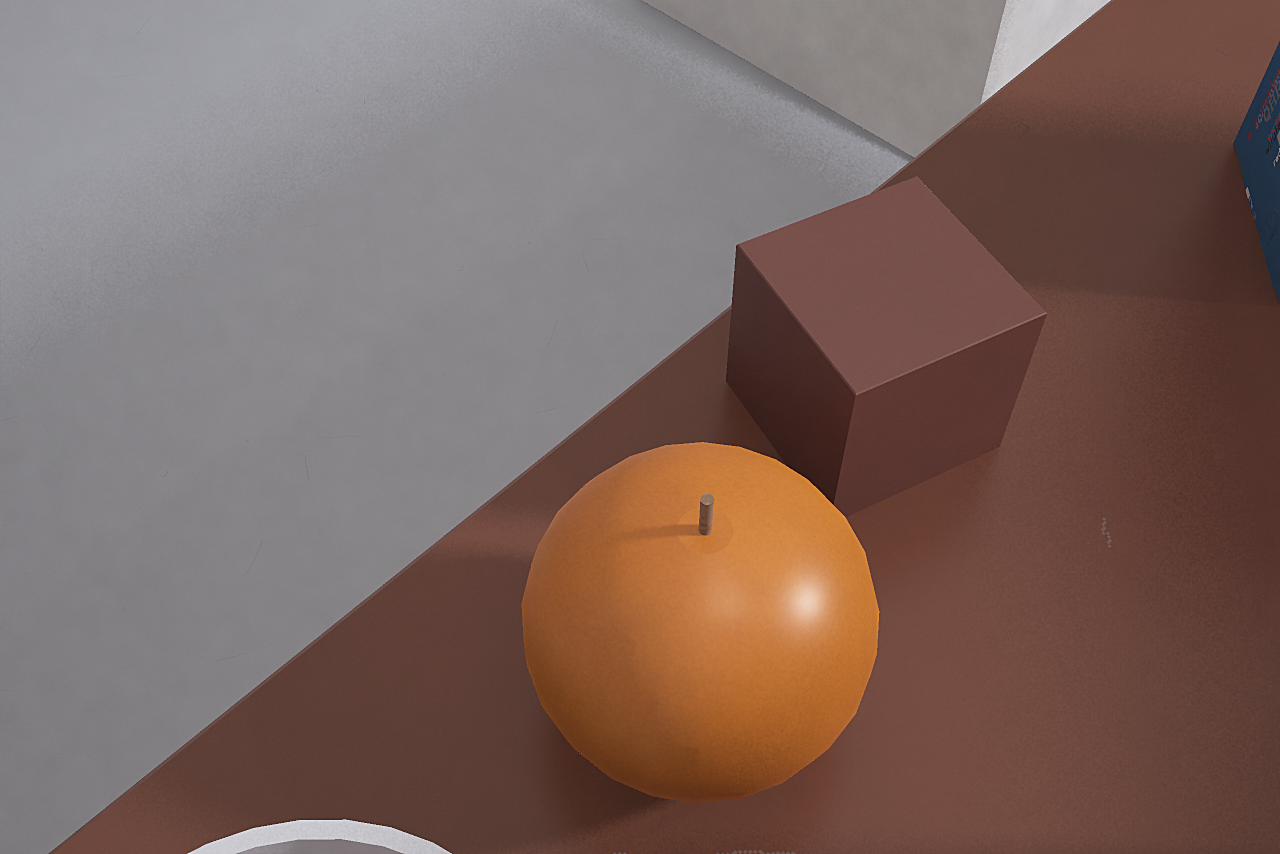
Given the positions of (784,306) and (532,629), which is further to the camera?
(784,306)

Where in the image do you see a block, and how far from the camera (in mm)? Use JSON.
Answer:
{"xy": [878, 344], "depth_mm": 297}

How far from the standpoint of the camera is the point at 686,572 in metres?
0.245

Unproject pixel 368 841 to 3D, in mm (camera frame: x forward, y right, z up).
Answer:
(199, -41, -62)

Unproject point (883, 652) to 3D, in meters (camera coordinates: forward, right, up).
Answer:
(0.309, 0.056, -0.052)

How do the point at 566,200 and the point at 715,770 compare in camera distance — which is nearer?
the point at 715,770

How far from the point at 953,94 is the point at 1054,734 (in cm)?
118.4

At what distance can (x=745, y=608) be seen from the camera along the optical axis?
0.795 feet

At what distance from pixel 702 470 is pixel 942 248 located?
0.096 meters

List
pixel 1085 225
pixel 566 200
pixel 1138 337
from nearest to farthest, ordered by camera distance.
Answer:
1. pixel 1138 337
2. pixel 1085 225
3. pixel 566 200

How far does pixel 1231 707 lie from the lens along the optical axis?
30.0cm

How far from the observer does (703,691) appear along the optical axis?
0.241 m

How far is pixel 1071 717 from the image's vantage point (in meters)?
0.299

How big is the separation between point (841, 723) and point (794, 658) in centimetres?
2.5

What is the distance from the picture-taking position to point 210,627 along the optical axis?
3.697 ft

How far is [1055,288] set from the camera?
1.241 feet

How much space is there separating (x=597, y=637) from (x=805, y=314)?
0.318 feet

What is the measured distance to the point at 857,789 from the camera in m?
0.289
